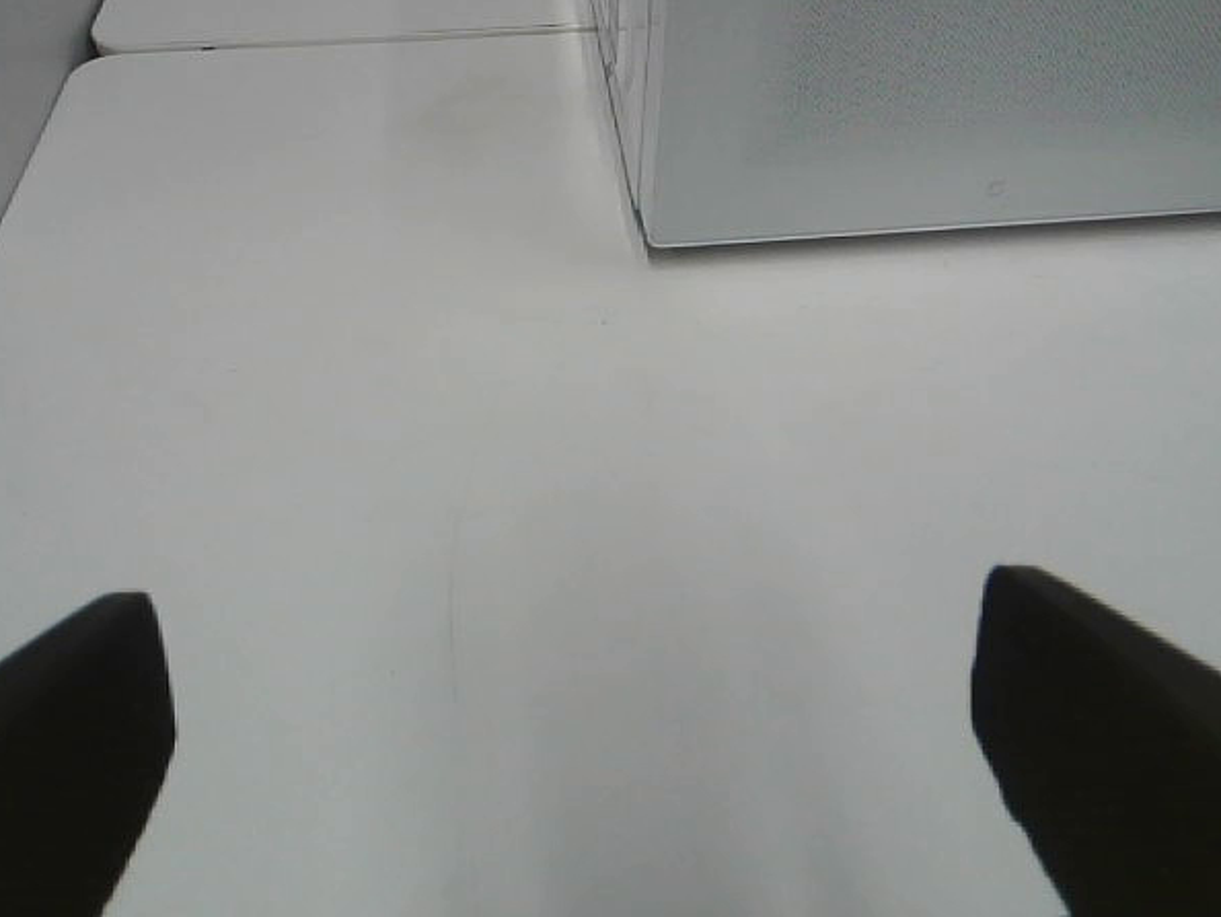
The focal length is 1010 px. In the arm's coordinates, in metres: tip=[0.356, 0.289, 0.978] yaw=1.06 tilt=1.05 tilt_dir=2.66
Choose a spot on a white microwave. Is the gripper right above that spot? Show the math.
White microwave: at (815, 83)
Where the gripper would land: below the image
Error right in the image ≈ 0.118 m
Error up in the image ≈ 0.364 m
Image right, in the arm's axes = (cos(yaw), sin(yaw)) = (cos(1.06), sin(1.06)) = (0.489, 0.872)
Image up, in the arm's axes = (-sin(yaw), cos(yaw)) = (-0.872, 0.489)
Move = error right × image right + error up × image up = 0.118 × (0.489, 0.872) + 0.364 × (-0.872, 0.489) = (-0.260, 0.281) m
Target = tip + move = (0.356, 0.289) + (-0.260, 0.281) = (0.096, 0.570) m
Length of the move = √((-0.260)² + 0.281²) = 0.383 m
Lined up (within 0.02 m)? 0.383 ≥ 0.02, so no
